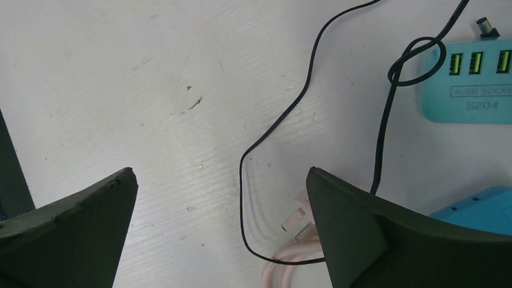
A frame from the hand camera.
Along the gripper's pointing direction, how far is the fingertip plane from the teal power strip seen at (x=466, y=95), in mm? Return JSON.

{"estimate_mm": 51}

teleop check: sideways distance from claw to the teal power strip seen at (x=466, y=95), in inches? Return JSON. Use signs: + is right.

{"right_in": 5.8}

